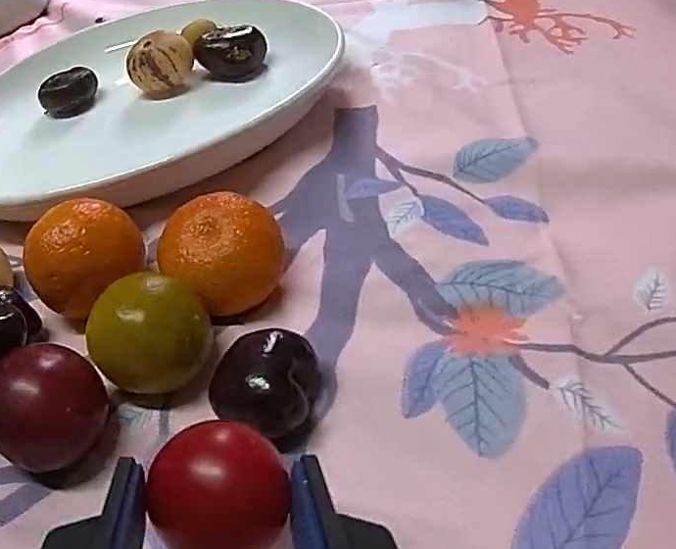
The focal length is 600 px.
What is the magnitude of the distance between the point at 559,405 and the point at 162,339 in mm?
119

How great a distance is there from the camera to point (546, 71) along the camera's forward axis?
1.058 feet

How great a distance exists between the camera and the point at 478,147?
0.273 m

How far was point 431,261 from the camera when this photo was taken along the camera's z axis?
0.219 m

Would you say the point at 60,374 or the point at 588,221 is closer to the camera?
the point at 60,374

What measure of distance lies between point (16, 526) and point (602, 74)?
0.355 meters

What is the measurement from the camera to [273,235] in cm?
20.8

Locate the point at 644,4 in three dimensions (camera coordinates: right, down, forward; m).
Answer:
(0.244, -0.207, 0.389)

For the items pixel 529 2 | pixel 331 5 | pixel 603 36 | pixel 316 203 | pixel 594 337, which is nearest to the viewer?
pixel 594 337

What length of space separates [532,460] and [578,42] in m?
0.296

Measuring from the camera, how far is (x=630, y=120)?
0.900 ft

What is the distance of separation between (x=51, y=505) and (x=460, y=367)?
13.2cm

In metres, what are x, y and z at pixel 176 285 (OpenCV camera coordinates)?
(-0.050, 0.003, 0.183)

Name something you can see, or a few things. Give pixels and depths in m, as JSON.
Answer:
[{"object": "red tomato", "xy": [217, 509], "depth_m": 0.106}, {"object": "pink floral tablecloth", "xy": [622, 232], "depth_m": 0.219}]

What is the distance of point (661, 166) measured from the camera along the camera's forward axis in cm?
24.4

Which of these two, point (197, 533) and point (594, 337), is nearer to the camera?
point (197, 533)

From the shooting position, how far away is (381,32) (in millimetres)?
395

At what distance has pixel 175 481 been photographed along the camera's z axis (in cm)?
10.8
